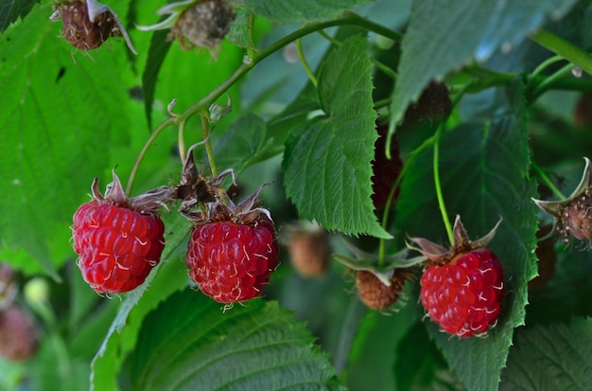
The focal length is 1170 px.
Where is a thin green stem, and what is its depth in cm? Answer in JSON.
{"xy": [245, 69], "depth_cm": 24.8}
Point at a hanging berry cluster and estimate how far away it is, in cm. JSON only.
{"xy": [210, 248], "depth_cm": 24.7}
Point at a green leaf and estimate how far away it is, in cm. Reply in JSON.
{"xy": [338, 147], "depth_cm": 25.7}
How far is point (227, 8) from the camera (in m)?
0.23
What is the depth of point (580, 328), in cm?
28.2
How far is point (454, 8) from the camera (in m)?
0.20
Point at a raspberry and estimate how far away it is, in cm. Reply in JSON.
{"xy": [118, 238], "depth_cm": 24.3}
